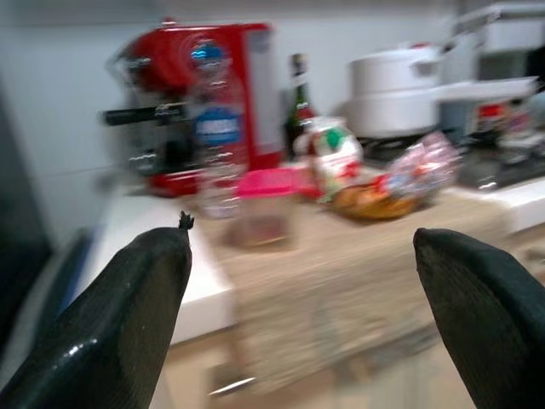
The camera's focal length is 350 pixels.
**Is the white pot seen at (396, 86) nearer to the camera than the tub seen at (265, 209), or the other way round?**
The tub.

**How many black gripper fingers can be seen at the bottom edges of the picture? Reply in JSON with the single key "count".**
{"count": 2}

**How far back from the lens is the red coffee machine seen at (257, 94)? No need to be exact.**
24 inches.

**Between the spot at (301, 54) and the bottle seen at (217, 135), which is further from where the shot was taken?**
The spot at (301, 54).

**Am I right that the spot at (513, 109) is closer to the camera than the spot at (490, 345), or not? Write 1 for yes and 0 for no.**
0

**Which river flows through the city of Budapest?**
The Danube flows through Budapest.

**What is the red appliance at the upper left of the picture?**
A coffee machine

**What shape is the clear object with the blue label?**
It is tall and roughly cylindrical, narrowing towards the top.

